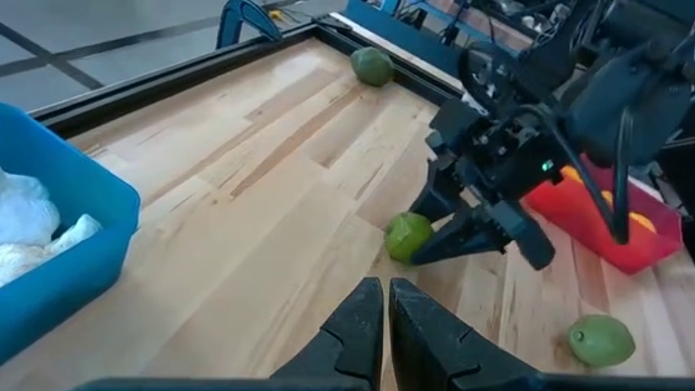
On a mirror-reversed display of this view, which side of the green lime-like fruit at column 600, row 337 would the dull green fruit at column 408, row 231 show up on, right or left?

right

With scissors working up from the picture's bottom, which of the green lime-like fruit at column 600, row 337 or the dull green fruit at column 408, row 231 do they reach first?

the green lime-like fruit

Reading the objects left to right like words in a sentence, does the green lime-like fruit at column 600, row 337 come before or after the dull green fruit at column 408, row 231?

after

If a loop walks image rows from top to bottom, which of the dull green fruit at column 408, row 231 or the green lime-like fruit at column 600, row 337 does it hit first?

the dull green fruit

